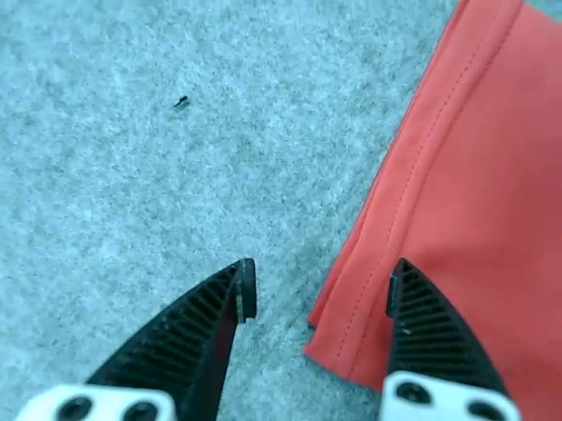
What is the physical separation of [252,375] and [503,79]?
0.151 metres

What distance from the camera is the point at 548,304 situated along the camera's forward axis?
14.7 cm

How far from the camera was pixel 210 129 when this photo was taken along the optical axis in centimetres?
16.6

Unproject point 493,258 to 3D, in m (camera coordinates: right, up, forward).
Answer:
(0.083, -0.020, 0.149)

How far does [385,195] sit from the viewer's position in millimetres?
155

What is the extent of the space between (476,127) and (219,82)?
10.3 cm

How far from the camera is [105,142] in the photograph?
0.171 metres

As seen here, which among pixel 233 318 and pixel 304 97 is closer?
pixel 233 318

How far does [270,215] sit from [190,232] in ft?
0.111

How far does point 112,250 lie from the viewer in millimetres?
168

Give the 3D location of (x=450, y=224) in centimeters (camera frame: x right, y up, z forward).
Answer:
(6.8, -0.7, 15.2)

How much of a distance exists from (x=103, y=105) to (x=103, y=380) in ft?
0.409

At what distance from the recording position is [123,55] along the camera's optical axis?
170 millimetres

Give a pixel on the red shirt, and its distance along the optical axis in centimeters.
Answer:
[474,175], 15.2 centimeters

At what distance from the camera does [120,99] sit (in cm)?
17.0

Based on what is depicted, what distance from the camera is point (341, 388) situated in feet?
0.514

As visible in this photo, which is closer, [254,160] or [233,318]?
[233,318]
